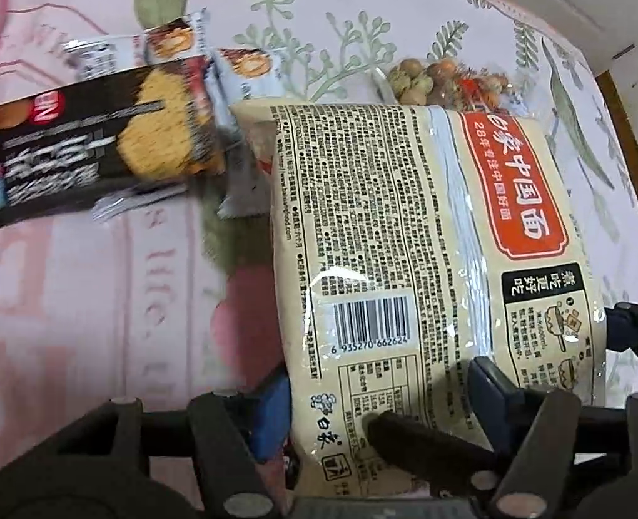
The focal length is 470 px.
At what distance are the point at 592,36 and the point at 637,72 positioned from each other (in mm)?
246

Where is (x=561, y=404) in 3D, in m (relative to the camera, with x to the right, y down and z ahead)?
(0.055, 0.034, 0.093)

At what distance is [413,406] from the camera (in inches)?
5.87

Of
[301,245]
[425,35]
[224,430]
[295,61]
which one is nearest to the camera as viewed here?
[224,430]

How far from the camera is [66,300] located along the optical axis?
0.188 metres

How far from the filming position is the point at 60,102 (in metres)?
0.182

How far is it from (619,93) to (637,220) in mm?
1451

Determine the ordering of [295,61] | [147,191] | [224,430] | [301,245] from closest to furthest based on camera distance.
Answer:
[224,430] → [301,245] → [147,191] → [295,61]

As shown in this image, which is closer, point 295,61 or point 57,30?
point 57,30

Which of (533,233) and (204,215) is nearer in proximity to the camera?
(533,233)

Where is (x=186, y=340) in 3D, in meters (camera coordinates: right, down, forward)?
(-0.061, 0.037, 0.206)

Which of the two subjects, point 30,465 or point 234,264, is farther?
point 234,264

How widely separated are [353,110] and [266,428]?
12.3 centimetres

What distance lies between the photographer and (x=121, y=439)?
3.26 inches

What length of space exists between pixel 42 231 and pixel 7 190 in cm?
2.7

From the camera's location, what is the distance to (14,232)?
18.3 centimetres

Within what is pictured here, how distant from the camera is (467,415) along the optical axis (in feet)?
0.498

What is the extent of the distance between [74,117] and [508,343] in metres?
0.205

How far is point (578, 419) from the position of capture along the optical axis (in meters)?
0.086

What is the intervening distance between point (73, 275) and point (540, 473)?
7.78 inches

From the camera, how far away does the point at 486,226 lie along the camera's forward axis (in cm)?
17.1

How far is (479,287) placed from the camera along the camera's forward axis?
0.163m

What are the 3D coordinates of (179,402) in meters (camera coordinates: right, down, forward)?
(-0.064, 0.063, 0.196)
